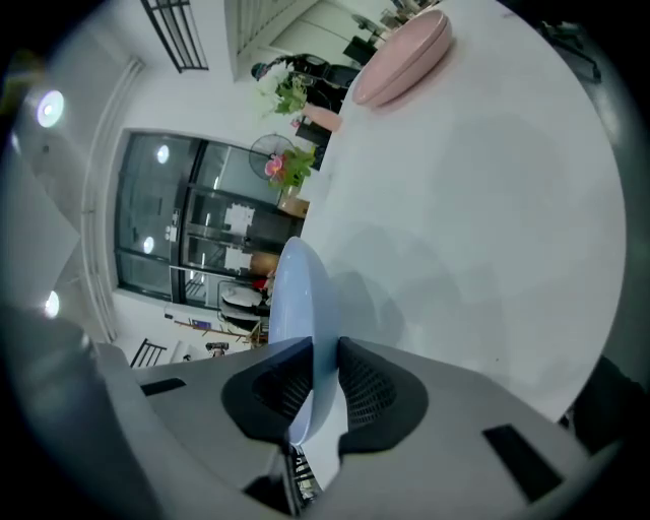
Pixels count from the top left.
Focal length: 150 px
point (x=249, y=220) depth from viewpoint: 305.2 centimeters.
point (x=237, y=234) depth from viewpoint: 303.9 centimeters.
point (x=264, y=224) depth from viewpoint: 320.9 centimeters.
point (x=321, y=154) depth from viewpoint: 204.3 centimeters.
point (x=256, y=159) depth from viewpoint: 258.7 centimeters.
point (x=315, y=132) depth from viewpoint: 208.7 centimeters.
